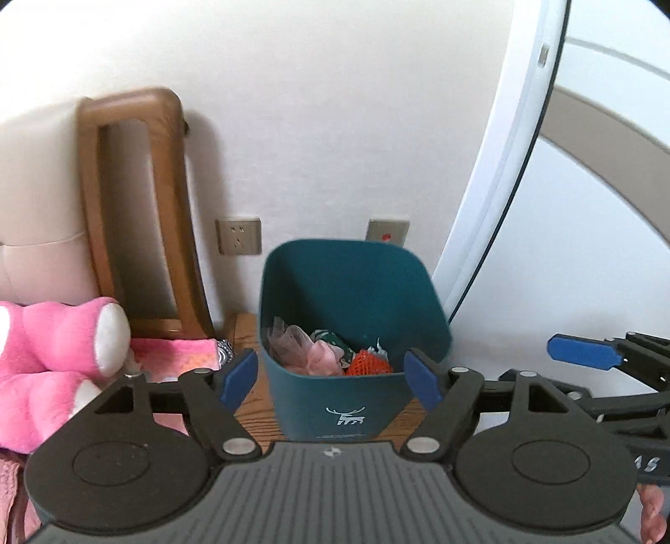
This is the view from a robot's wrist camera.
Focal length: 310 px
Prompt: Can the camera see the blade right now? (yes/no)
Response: no

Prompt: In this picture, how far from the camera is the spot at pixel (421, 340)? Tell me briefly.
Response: 40.2cm or so.

